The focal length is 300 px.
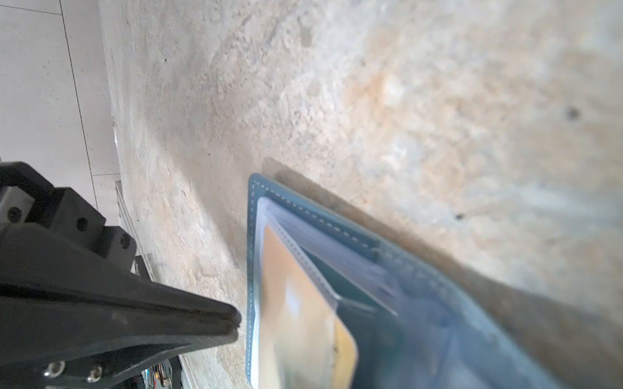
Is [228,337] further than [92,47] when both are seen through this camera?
No

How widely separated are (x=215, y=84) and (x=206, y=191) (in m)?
0.057

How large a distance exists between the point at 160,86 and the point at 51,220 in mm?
130

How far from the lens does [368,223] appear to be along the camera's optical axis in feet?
0.261

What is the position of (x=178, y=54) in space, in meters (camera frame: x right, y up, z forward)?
(-0.079, 0.075, 0.180)

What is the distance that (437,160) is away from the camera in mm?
65

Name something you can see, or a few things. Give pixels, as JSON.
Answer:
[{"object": "holder", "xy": [468, 365]}]

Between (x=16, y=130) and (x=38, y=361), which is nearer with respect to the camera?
(x=38, y=361)

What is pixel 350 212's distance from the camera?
0.084 meters

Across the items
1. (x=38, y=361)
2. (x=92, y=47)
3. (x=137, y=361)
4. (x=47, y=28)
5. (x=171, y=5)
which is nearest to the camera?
(x=38, y=361)

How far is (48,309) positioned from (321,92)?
0.330 feet

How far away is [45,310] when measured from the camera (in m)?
0.079

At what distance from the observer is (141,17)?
0.234m

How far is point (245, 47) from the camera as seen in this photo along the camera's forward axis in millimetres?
119

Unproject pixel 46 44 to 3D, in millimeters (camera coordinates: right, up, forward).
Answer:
(-394, 208, 436)

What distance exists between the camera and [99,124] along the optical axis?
511mm

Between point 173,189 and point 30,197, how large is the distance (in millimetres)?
117

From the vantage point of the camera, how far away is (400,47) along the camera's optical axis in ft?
0.227
